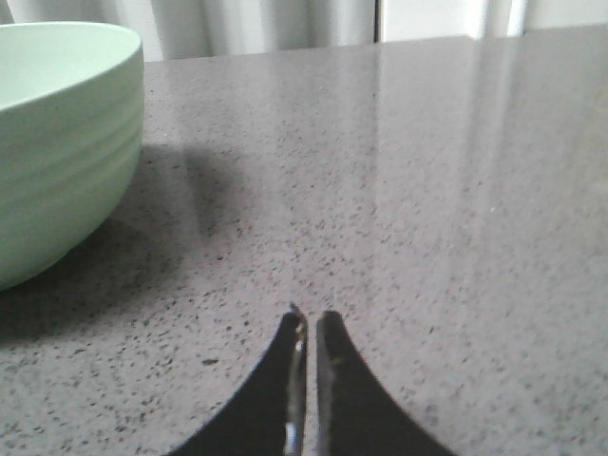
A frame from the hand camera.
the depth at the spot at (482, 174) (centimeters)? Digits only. 29.7
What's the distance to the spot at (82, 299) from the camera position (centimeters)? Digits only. 21.4
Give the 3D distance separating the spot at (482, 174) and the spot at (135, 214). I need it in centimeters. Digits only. 21.5
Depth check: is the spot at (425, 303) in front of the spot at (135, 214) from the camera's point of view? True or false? true
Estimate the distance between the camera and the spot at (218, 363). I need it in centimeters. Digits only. 17.9
